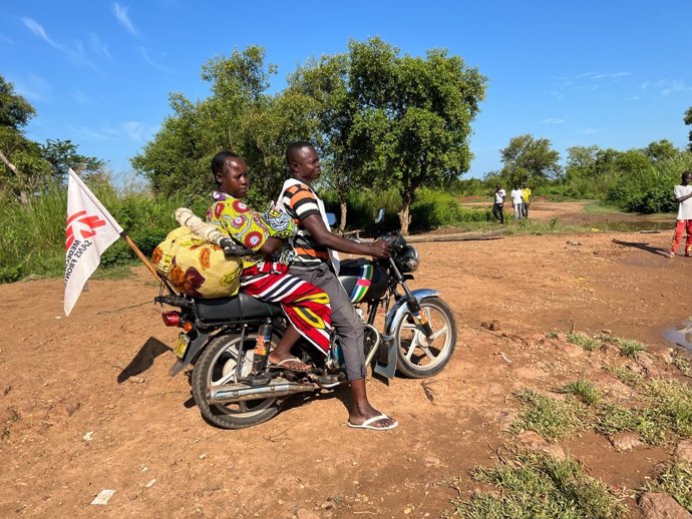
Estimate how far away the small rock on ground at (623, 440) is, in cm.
271.1
